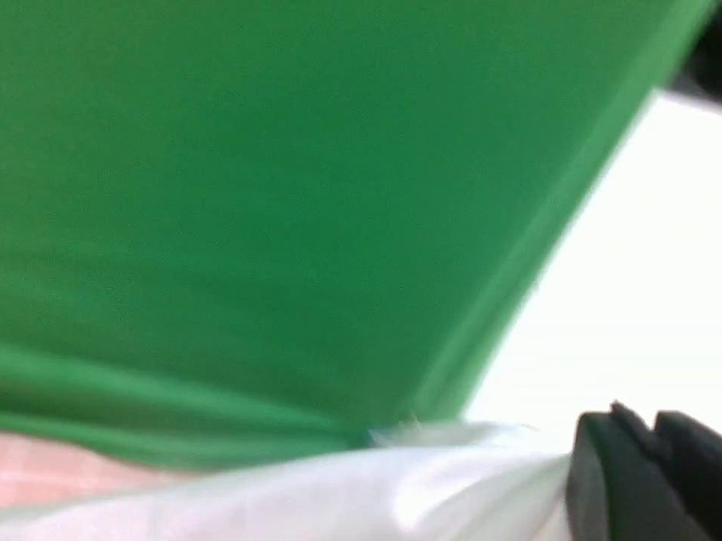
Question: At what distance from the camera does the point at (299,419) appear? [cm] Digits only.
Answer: 45.0

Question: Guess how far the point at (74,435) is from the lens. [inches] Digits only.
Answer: 17.6

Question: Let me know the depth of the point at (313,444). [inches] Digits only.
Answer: 18.3

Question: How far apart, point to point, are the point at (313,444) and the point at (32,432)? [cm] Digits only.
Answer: 18.0

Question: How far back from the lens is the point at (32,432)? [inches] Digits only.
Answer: 17.6

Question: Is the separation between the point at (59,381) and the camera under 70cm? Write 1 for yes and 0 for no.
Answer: 1

